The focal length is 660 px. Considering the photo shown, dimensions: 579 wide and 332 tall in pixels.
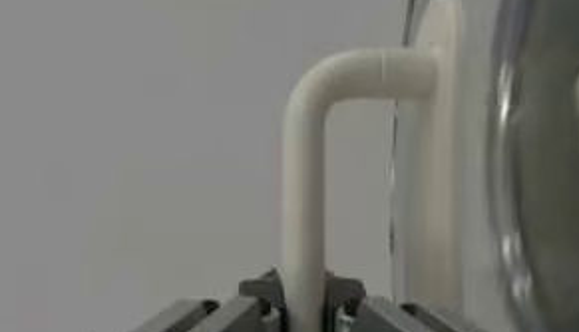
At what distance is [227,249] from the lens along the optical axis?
0.53 metres

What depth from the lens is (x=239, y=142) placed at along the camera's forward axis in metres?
0.53

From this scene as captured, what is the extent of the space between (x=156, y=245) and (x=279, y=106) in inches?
5.87

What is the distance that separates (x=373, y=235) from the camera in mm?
546

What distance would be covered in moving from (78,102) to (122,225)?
4.12 inches

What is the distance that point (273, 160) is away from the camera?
53.6cm

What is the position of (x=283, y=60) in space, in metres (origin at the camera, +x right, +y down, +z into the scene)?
(-0.005, -0.087, 0.537)

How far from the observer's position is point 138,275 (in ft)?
1.71

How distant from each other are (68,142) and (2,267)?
109 mm

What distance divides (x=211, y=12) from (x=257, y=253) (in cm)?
20.0

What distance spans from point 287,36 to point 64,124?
19.4cm

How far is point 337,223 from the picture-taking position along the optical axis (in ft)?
1.79

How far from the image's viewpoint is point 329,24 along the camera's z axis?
21.31 inches

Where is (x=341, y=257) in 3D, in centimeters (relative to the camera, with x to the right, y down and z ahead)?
(4.2, 7.4, 54.4)

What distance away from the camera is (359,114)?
0.55 m

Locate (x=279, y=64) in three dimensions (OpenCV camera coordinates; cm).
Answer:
(-0.9, -8.4, 53.7)

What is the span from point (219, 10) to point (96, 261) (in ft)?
0.73

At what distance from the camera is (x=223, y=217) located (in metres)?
0.53
